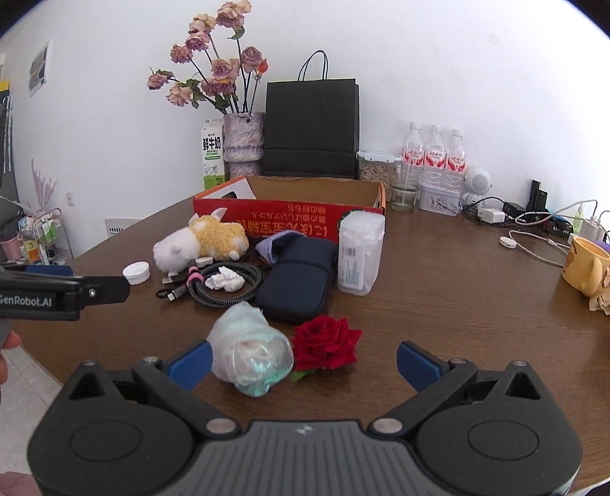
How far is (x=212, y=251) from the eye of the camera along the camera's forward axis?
14.71 inches

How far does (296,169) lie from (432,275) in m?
0.506

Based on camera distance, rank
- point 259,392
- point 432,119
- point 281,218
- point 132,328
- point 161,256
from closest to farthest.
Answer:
point 259,392 → point 132,328 → point 161,256 → point 281,218 → point 432,119

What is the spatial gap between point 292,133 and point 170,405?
2.474 feet

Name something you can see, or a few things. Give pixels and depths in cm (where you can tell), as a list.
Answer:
- dark pouch (299, 275): 30.4 cm
- yellow mug (585, 269)
- coiled cable (254, 278)
- clear swab box (360, 251)
- red rose (326, 341): 21.4 cm
- white bottle cap (136, 272): 34.3 cm

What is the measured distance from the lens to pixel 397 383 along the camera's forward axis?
214mm

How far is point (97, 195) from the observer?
1.137 metres

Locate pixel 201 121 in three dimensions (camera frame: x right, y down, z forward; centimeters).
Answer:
(-36.6, -53.8, 83.9)

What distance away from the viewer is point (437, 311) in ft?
0.986

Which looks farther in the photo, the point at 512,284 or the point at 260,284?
the point at 512,284

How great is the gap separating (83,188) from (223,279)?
4.811 feet

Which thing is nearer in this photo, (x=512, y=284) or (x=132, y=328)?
(x=132, y=328)

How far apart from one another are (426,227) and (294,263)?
36.5cm

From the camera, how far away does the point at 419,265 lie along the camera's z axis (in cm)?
39.7

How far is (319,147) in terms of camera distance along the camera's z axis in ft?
2.261

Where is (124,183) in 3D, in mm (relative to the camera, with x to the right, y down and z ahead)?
(-829, -419, 1053)

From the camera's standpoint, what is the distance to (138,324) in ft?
0.896

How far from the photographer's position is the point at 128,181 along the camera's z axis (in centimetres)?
103.9
